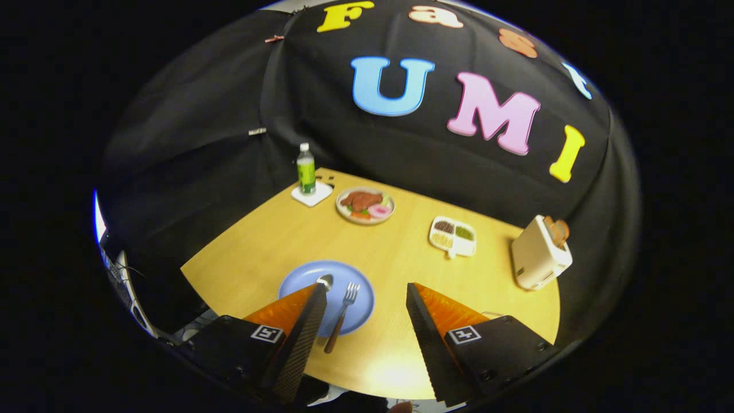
can see the white divided tray:
yes
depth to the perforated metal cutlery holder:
not in this picture
closer: the spot at pixel x=338, y=124 or the spot at pixel x=270, y=281:
the spot at pixel x=270, y=281
dist the spot at pixel x=226, y=287 to the blue plate seen at x=304, y=281:
22 cm
depth to the white coaster:
67 cm
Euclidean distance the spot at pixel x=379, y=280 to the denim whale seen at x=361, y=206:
not in frame
